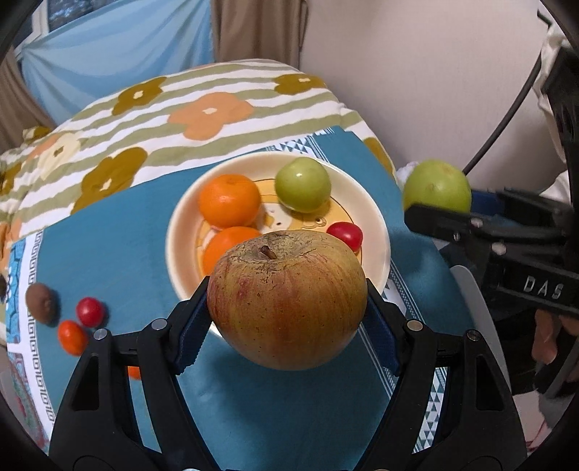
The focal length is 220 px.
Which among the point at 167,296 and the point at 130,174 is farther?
the point at 130,174

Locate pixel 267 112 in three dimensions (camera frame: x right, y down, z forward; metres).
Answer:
(-0.068, -0.354, 0.656)

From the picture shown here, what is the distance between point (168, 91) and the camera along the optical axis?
0.71 m

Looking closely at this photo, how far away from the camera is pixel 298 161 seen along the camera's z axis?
0.20 meters

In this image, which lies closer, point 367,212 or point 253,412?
point 253,412

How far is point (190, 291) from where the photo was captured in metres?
0.15

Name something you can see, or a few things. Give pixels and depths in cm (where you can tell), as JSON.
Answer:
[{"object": "cream plate", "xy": [376, 217], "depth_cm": 19.6}, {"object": "large red-yellow apple", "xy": [286, 299], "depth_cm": 7.4}, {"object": "brown kiwi", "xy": [41, 303]}, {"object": "small orange fruit", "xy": [71, 337]}, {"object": "red cherry tomato", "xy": [346, 235]}, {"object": "blue cloth", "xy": [109, 232], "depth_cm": 20.2}]

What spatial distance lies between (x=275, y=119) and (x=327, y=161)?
441mm

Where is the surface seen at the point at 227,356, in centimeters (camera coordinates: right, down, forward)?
(-5.0, 10.9, 15.4)

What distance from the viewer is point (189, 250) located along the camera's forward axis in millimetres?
188

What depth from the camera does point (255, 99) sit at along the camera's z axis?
0.70 meters

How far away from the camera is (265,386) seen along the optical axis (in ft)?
0.47

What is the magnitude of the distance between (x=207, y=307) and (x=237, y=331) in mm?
24

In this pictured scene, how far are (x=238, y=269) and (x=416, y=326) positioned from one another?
0.07 metres

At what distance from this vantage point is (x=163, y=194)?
23.4 cm

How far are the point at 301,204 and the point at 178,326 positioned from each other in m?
0.15

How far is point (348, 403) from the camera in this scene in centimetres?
13.3

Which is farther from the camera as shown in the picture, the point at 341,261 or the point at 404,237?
the point at 404,237
